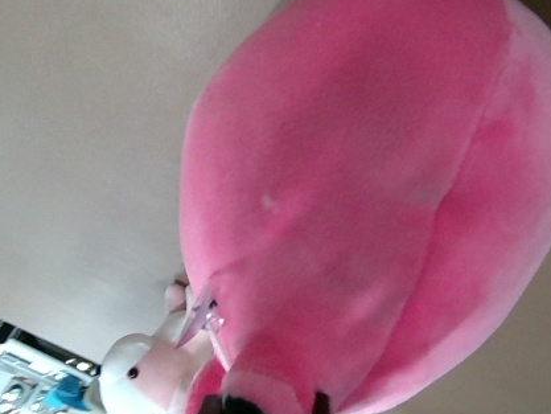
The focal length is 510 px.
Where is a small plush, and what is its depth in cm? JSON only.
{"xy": [382, 159], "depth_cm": 13.3}
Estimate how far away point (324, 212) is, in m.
0.138
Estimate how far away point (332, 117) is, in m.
0.136
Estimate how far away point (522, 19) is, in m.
0.136
